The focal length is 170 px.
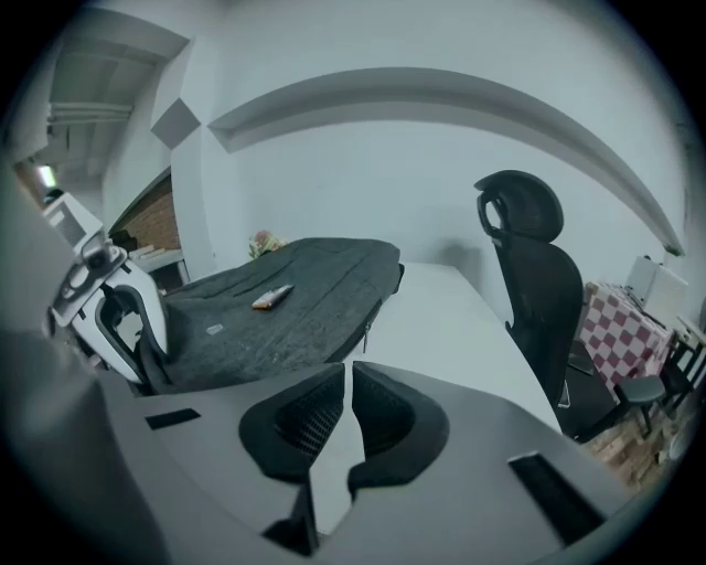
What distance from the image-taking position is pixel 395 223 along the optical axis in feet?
2.268

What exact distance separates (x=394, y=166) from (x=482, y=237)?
19.54 inches

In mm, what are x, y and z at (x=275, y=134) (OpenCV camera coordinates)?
(-377, -718, 623)

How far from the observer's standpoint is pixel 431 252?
0.701 metres

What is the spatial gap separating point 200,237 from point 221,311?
0.860 meters

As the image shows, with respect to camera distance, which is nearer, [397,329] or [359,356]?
[359,356]

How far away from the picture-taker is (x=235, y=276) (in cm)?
30.5

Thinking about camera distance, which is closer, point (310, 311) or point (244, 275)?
point (310, 311)

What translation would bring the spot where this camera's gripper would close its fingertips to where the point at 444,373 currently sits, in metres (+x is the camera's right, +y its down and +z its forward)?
(0.117, 0.059, 0.062)

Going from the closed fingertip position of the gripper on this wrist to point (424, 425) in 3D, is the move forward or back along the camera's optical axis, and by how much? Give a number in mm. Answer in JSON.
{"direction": "back", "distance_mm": 66}

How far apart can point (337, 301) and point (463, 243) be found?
0.709 meters

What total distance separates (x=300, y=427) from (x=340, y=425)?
0.304ft

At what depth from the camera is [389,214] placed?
0.682 meters

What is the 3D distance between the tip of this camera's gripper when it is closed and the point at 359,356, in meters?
0.106

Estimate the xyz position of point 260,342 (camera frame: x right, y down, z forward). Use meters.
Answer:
(-0.099, 0.069, 0.162)

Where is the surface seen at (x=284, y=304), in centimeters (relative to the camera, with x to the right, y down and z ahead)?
(-10.0, 3.6, 23.5)

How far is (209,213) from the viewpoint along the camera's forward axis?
68.6cm

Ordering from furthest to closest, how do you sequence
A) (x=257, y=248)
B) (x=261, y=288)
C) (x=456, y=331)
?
(x=257, y=248) → (x=261, y=288) → (x=456, y=331)

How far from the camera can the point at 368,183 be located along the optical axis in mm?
650

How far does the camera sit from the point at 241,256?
928 millimetres

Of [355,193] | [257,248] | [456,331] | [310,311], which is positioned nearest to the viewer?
[310,311]

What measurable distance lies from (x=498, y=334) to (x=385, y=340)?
193 millimetres

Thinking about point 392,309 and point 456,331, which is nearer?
point 456,331

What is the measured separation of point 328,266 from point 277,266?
0.143 metres

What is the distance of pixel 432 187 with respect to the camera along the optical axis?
1.961ft

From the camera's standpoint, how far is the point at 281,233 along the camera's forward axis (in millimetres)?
822

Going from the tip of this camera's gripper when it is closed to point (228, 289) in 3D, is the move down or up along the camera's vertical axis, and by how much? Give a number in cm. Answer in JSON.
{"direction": "up", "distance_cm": 3.4}
